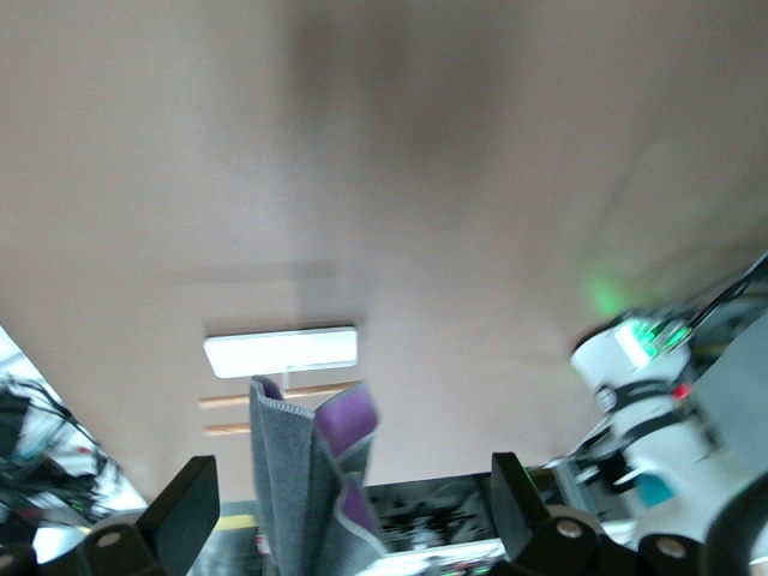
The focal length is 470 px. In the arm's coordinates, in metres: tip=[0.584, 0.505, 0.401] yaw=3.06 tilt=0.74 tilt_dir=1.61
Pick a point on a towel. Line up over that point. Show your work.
Towel: pixel (294, 480)
Spot straight below the gripper: (321, 30)
Gap right in the picture ≈ -0.030 m
Gap up in the picture ≈ -0.055 m
Picture right, in the arm's axes = (cos(yaw), sin(yaw)) = (cos(3.06), sin(3.06)) = (-0.997, 0.082)
Picture up, in the arm's axes = (-sin(yaw), cos(yaw)) = (-0.082, -0.997)
Move = gap right * picture right + gap up * picture up = -0.030 * (-0.997, 0.082) + (-0.055) * (-0.082, -0.997) = (0.034, 0.052) m
New position = tip + move = (0.584, 0.505) + (0.034, 0.052) = (0.618, 0.557) m
Length of the move = sqrt(0.034^2 + 0.052^2) = 0.062 m
Lined up already (within 0.02 m)? 0.062 >= 0.02, so no
